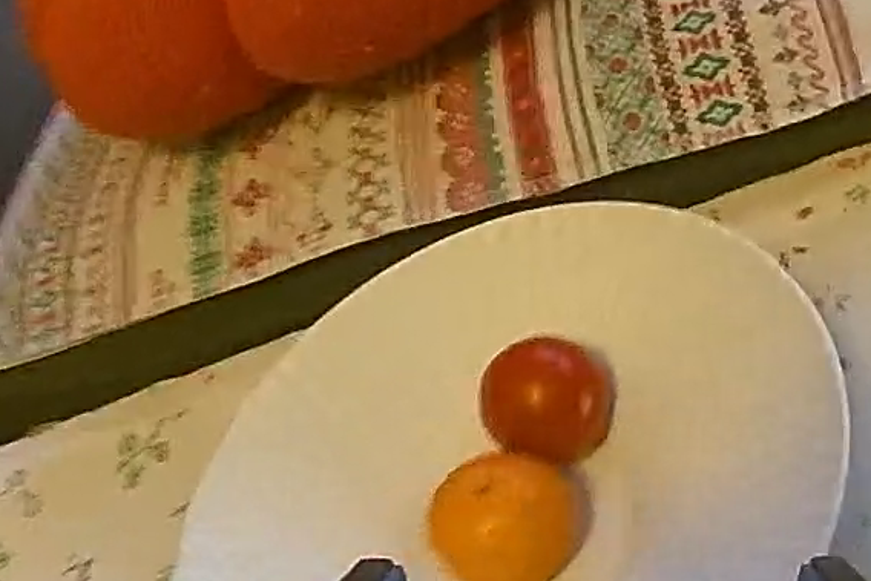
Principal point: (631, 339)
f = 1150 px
Question: Tell me the coordinates of the orange mandarin in the camera's frame of reference, where the axes are x right, y up, z backward, in centimeters.
Answer: (-2.7, -5.7, -31.3)

